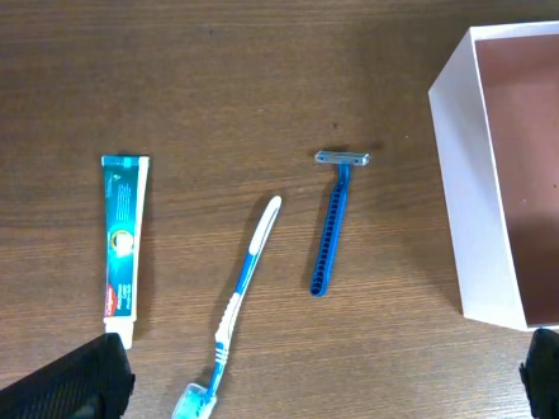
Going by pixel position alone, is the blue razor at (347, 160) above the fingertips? Yes.
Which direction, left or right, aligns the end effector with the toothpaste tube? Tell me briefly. Left, I think.
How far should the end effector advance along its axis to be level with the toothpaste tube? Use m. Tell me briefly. About 0.228 metres, forward only.
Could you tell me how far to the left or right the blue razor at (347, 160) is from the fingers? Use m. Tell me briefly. I'd say 0.014 metres right.
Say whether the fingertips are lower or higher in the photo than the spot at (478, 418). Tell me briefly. The fingertips are higher in the photo.
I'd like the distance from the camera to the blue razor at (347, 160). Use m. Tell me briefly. The depth is 0.325 metres.
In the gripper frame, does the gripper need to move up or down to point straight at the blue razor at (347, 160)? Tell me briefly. Shift down.
